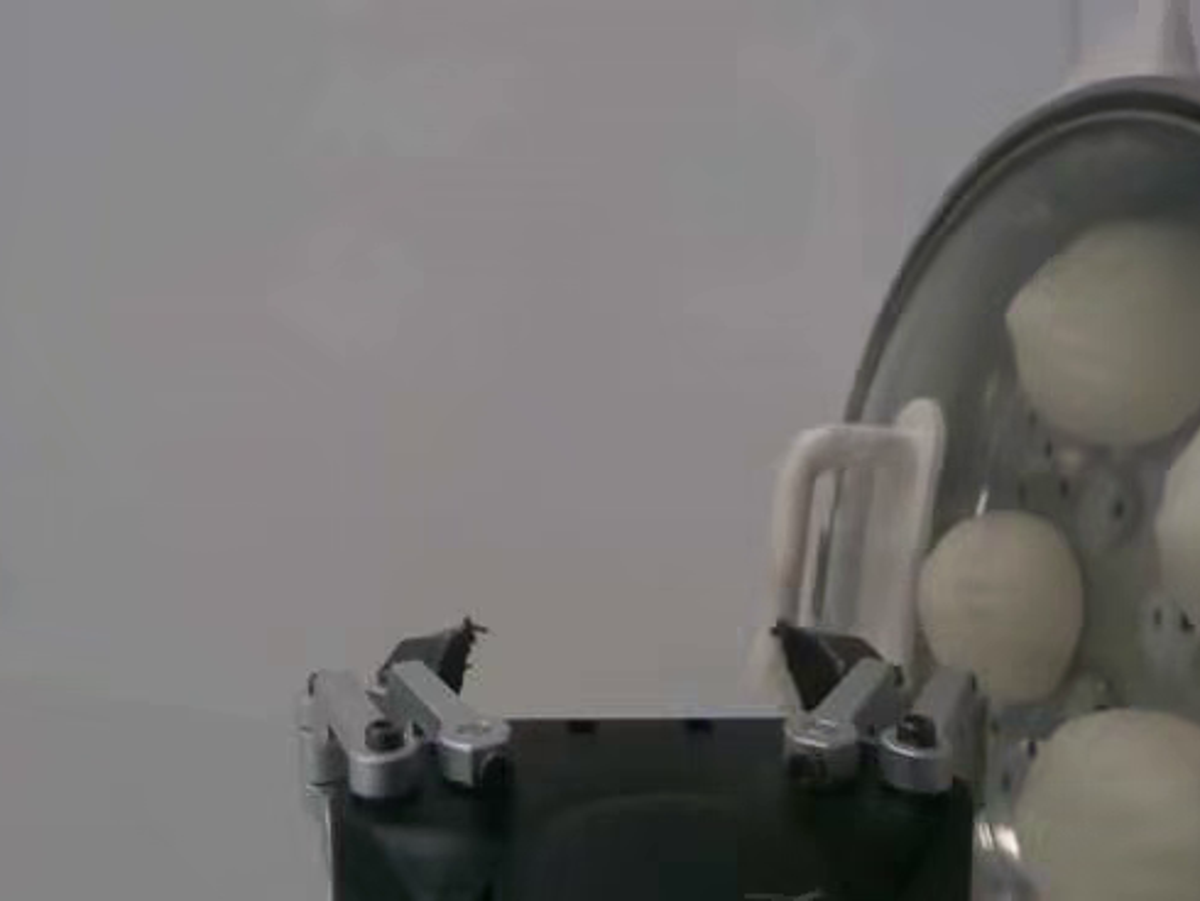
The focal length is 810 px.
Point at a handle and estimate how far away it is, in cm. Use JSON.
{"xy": [855, 539], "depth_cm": 37.7}
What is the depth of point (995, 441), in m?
0.352
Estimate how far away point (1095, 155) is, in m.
0.247
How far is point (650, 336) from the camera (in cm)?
54.4
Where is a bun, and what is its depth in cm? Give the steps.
Location: (1122, 326)
Edges: (1122, 224), (1122, 446)
Size in the image = 446 - 224 = 222 px
Real size: about 7.6 cm
Distance from the camera = focal length * real size / size in the image = 810 * 7.6 / 222 = 27.7 cm
